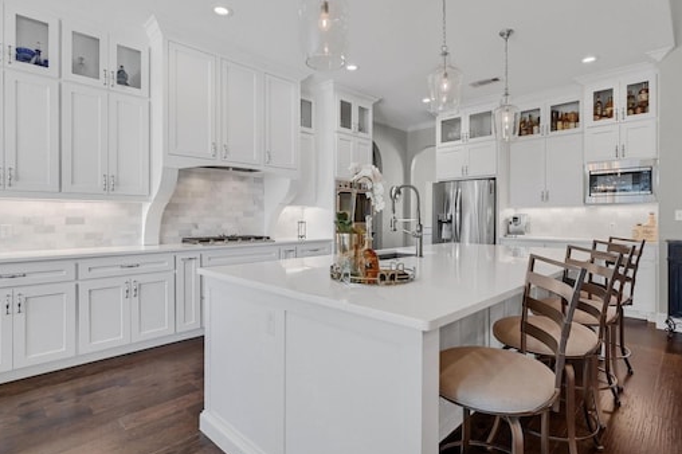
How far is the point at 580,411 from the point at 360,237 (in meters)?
1.83

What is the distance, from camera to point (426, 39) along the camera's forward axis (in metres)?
3.51

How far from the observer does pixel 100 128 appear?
324cm

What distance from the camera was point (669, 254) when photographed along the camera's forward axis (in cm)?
380

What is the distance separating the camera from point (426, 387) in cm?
115

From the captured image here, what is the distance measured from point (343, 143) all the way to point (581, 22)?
277cm

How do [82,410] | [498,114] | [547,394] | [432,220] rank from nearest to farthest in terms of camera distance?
[547,394]
[82,410]
[498,114]
[432,220]

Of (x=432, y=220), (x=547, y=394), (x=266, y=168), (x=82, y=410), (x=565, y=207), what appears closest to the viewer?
(x=547, y=394)

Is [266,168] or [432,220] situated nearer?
[266,168]

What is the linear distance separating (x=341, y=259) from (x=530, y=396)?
34.9 inches

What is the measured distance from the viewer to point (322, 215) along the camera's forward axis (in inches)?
197

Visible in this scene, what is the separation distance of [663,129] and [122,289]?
5543 mm

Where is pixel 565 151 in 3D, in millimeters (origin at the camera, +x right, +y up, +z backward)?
(2906, 983, -4865)

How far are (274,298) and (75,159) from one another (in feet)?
8.47

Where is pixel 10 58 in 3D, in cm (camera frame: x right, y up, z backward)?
(-249, 127, -280)

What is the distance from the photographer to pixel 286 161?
4453 mm

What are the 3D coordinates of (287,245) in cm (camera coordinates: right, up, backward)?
(-61, -21, -433)

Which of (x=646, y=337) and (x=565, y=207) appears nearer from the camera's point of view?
(x=646, y=337)

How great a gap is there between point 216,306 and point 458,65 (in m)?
3.61

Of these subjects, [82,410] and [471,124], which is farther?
[471,124]

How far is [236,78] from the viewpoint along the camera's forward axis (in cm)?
393

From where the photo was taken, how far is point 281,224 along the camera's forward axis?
5.13 meters

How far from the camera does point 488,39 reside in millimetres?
3509
